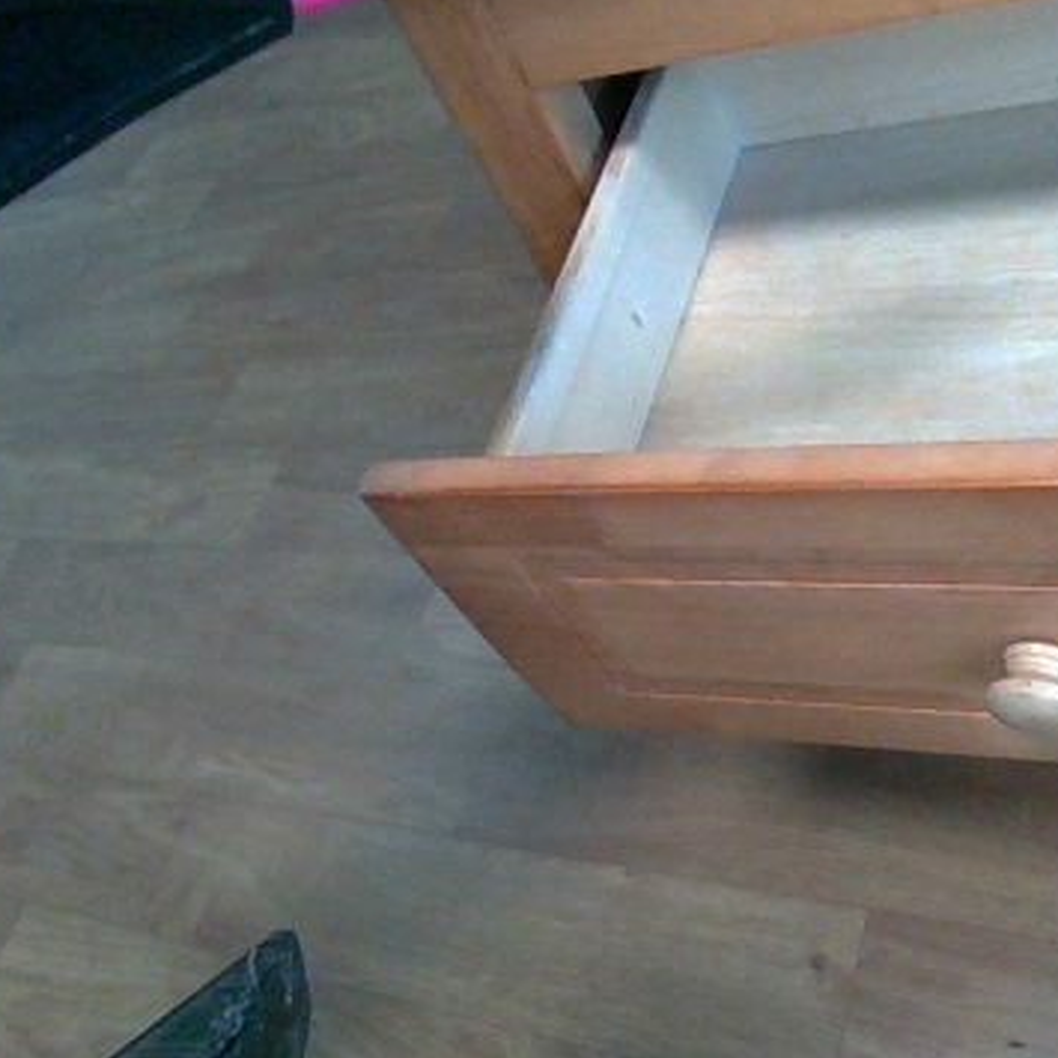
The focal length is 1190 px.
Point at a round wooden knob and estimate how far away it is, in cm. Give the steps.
Position in the image: (1026, 698)
Edge pixels: (1034, 642), (1034, 731)
Span in the image = 731 − 642 = 89 px
Real span ≈ 2.4 cm
Depth = focal length × real span / span in the image = 1190 × 2.4 / 89 = 32.1 cm
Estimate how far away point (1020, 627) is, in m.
0.315
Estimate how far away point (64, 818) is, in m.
0.924
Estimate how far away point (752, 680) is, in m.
0.387
